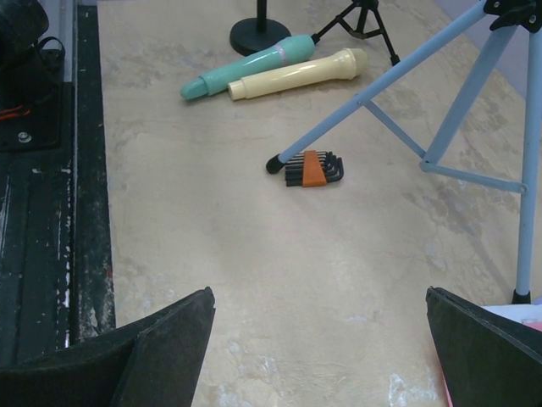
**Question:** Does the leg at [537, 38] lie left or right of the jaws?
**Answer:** right

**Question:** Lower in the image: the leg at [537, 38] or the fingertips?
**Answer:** the fingertips

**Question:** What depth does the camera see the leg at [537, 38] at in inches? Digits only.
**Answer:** 12.0

